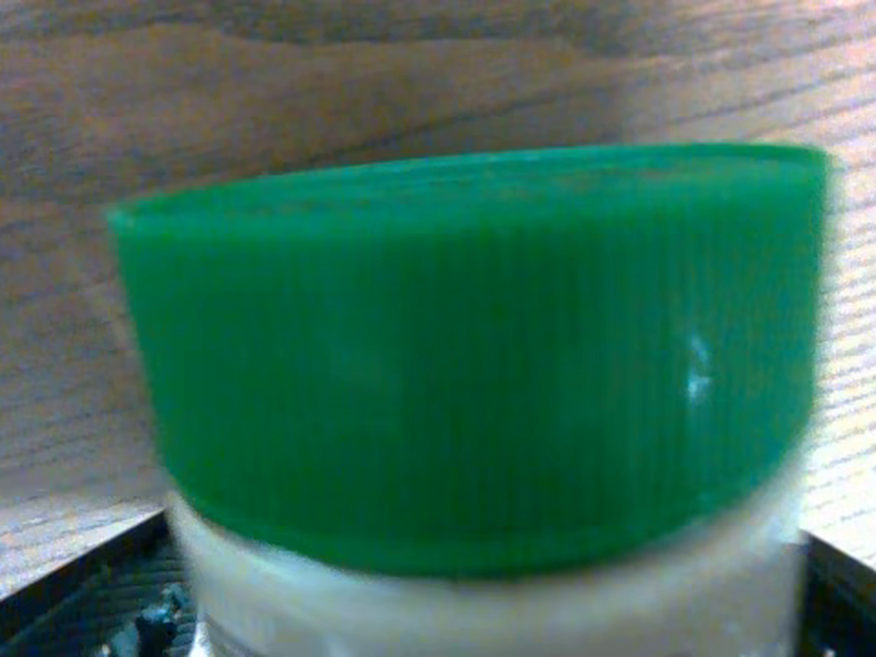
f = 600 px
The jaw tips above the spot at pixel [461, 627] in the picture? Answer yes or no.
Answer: Yes.
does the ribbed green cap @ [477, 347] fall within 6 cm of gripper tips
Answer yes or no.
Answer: Yes.
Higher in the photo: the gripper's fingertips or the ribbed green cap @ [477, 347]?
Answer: The ribbed green cap @ [477, 347].
